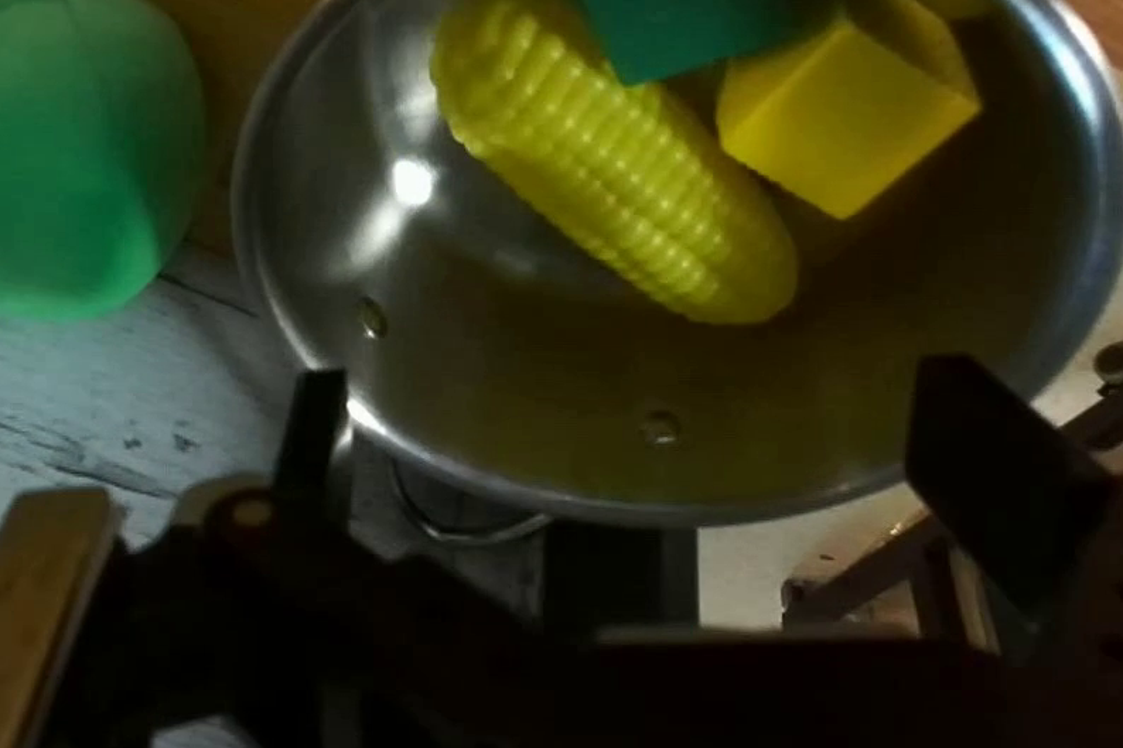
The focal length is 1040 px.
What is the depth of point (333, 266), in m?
0.185
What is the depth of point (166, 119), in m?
0.191
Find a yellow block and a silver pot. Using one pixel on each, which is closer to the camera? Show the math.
Yellow block: at (843, 105), depth ≈ 16.4 cm
Silver pot: at (580, 405), depth ≈ 19.9 cm
Depths: 16.4 < 19.9
Closer: yellow block
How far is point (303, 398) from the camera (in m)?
0.142
